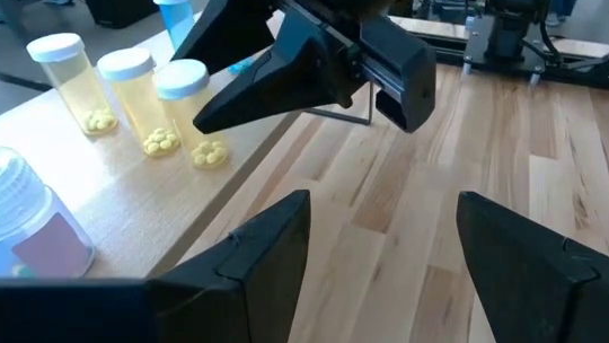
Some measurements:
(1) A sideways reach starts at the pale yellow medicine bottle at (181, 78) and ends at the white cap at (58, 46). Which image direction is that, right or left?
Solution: left
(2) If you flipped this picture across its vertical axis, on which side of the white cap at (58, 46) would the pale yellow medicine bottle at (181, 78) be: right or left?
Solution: left
